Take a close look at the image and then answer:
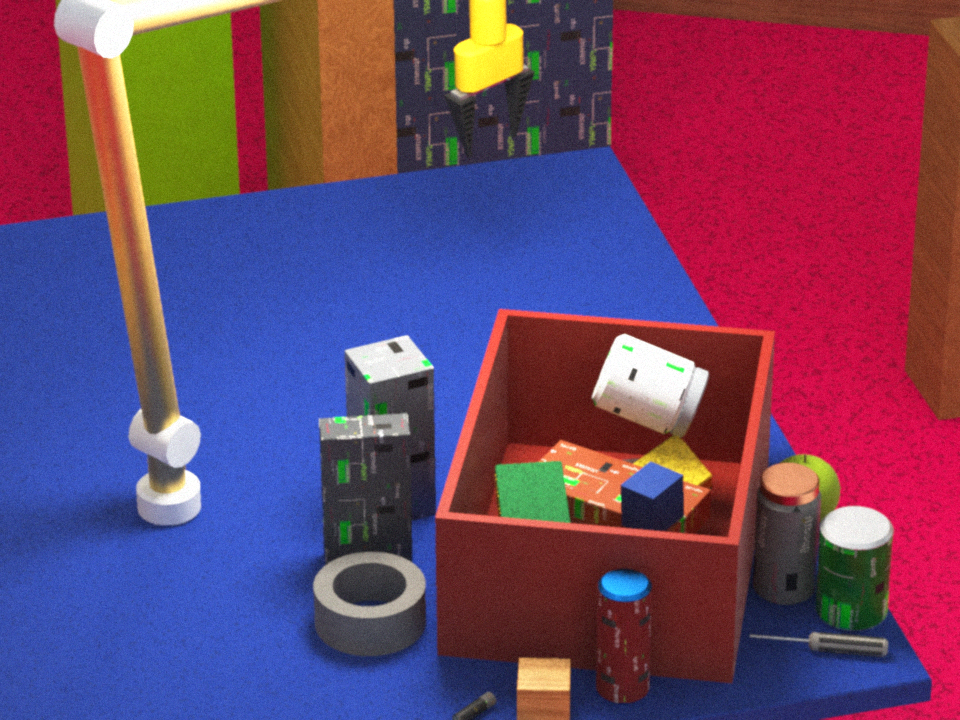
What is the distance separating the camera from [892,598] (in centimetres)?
482.1

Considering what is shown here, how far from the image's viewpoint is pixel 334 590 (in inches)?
135.16

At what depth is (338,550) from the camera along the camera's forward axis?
3.495 meters

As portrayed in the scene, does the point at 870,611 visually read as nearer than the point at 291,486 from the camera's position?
Yes

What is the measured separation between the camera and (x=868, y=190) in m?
5.832

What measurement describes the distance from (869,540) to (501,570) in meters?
0.375

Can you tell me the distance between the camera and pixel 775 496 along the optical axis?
11.128ft

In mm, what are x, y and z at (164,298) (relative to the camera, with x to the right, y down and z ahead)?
(-376, -73, 3988)

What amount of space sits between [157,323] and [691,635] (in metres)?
0.640

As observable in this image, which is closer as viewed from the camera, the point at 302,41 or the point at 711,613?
the point at 711,613

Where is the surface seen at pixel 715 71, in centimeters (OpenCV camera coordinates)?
(43.7, -53.6, 621.5)

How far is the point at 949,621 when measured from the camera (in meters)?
4.774

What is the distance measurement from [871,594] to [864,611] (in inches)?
0.82

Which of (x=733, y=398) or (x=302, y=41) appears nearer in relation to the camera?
(x=733, y=398)

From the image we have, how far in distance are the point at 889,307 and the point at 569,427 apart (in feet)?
6.252

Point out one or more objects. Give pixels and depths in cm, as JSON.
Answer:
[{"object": "jar", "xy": [650, 386], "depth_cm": 349.7}]

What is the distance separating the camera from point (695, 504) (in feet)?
11.243

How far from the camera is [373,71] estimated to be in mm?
4722
